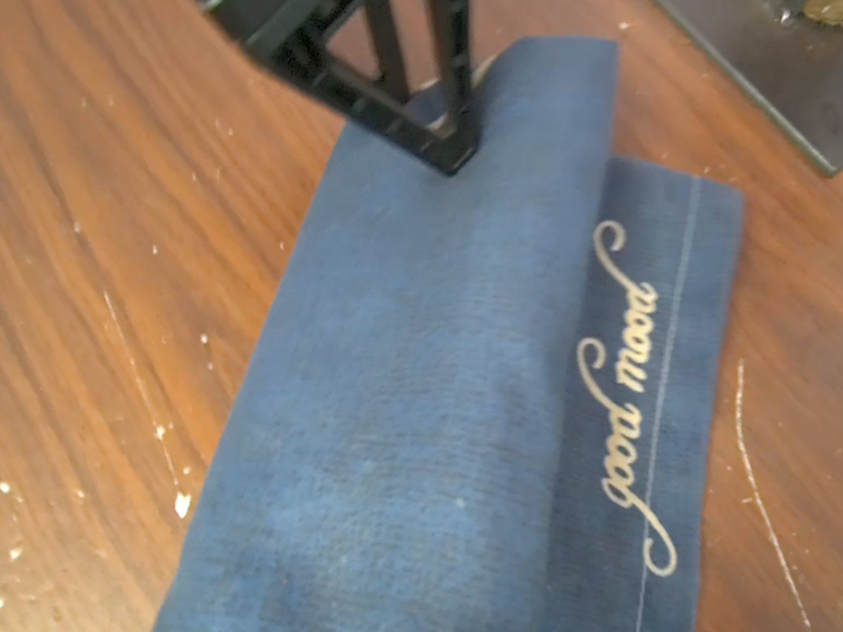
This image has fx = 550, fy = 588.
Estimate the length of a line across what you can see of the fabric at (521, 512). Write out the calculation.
True span ≈ 15.7 cm
Edges: (232, 410), (697, 575)
Span in the image = √((697 - 232)² + (575 - 410)²) = 493 px
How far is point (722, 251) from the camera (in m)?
0.216
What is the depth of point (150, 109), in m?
0.229
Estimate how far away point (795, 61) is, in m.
0.250
